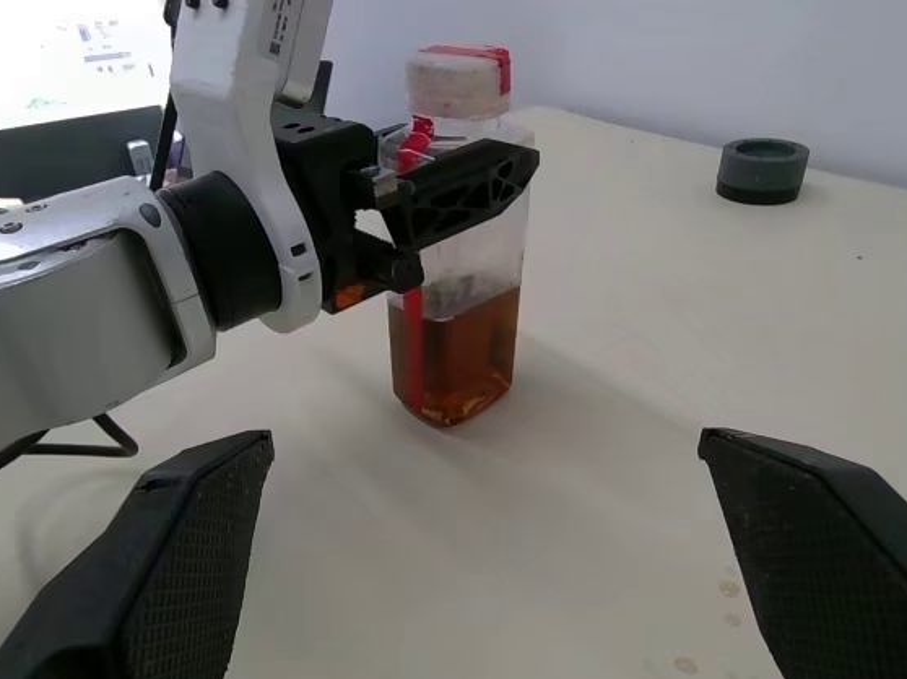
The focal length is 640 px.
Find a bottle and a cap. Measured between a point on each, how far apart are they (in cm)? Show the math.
Bottle: pixel (454, 325), depth: about 27.8 cm
Cap: pixel (457, 82), depth: about 21.7 cm
Difference in the image plane: about 7.7 cm
Depth difference = 27.8 - 21.7 = 6.1 cm
Straight-line distance = sqrt(difference in the image plane^2 + depth difference^2) = sqrt(7.7^2 + 6.1^2) = 9.8 cm
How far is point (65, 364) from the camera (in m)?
0.17
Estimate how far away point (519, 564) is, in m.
0.25
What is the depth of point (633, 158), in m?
0.62
